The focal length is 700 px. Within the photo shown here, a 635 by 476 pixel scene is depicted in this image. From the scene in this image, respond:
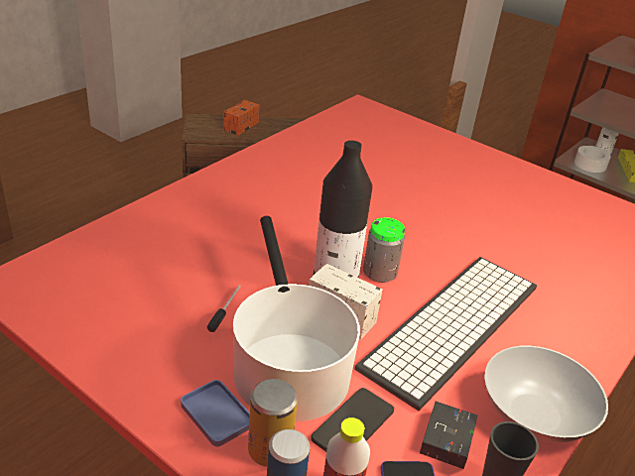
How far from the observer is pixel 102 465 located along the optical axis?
6.161ft

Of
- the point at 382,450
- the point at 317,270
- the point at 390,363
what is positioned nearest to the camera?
the point at 382,450

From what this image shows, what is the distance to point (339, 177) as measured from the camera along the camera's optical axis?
120.7cm

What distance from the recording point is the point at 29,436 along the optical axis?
1.930 metres

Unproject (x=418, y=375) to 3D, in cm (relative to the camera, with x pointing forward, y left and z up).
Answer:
(117.9, -16.8, -22.9)

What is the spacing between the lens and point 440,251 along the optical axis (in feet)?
4.924

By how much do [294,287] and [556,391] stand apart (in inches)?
18.50

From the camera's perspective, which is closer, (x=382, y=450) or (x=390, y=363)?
(x=382, y=450)

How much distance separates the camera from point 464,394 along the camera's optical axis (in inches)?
46.33

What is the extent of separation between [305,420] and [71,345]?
420 mm

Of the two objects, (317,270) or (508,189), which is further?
(508,189)

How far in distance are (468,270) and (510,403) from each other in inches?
13.33

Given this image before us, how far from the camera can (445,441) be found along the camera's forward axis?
1058 millimetres

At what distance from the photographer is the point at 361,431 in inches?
35.54

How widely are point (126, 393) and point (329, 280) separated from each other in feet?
1.302

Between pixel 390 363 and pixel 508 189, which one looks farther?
pixel 508 189

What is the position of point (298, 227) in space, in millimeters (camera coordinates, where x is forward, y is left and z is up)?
(1527, 42, 23)

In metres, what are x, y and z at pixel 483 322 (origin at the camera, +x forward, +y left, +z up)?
(1.301, -0.305, -0.156)

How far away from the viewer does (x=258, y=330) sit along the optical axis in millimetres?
1213

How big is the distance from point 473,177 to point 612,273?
427 mm

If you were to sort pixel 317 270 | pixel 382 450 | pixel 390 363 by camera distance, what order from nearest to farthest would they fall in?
pixel 382 450, pixel 390 363, pixel 317 270

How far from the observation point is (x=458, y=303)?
1339 millimetres

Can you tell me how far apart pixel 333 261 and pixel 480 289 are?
308mm
